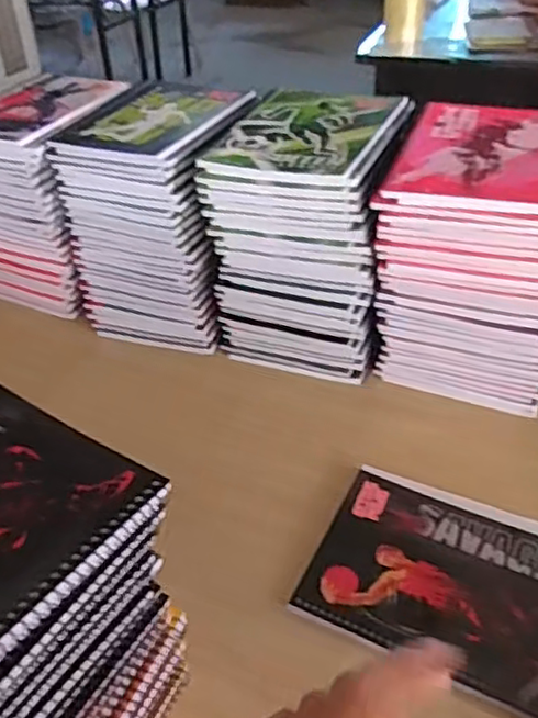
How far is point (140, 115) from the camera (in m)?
0.775
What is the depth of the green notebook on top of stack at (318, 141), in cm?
71.3
